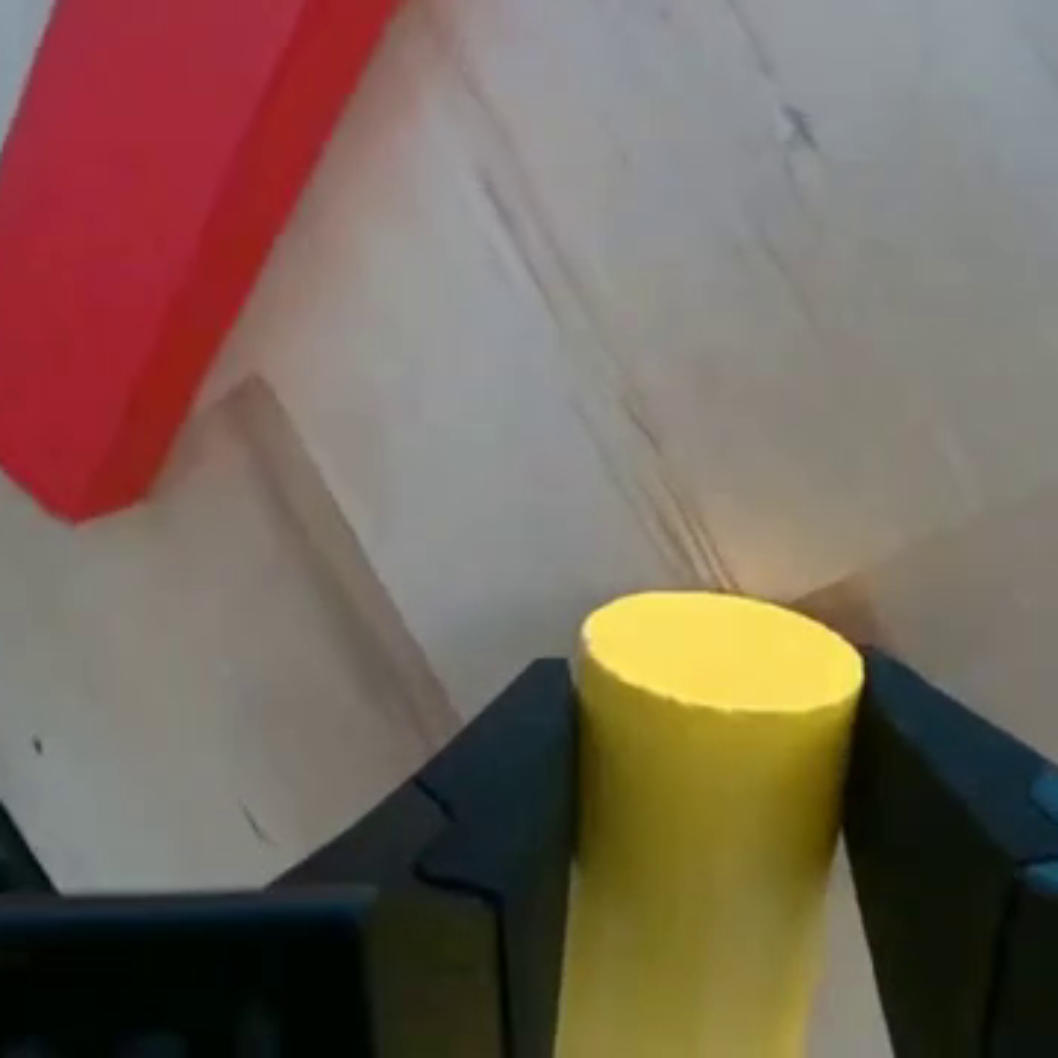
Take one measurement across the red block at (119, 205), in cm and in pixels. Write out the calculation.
True size ≈ 2.8 cm
Endpoints: (5, 148), (254, 272)
Size in pixels = √((254 − 5)² + (272 − 148)²) = 278 px
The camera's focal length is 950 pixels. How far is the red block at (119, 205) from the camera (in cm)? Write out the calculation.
Distance from the camera = focal length × true size / size in pixels = 950 × 2.8 / 278 = 9.6 cm
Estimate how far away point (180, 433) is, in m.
0.115
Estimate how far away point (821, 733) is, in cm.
8.4
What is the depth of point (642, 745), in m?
0.084
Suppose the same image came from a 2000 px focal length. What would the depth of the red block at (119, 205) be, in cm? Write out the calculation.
Distance from the camera = focal length × true size / size in pixels = 2000 × 2.8 / 278 = 20.1 cm
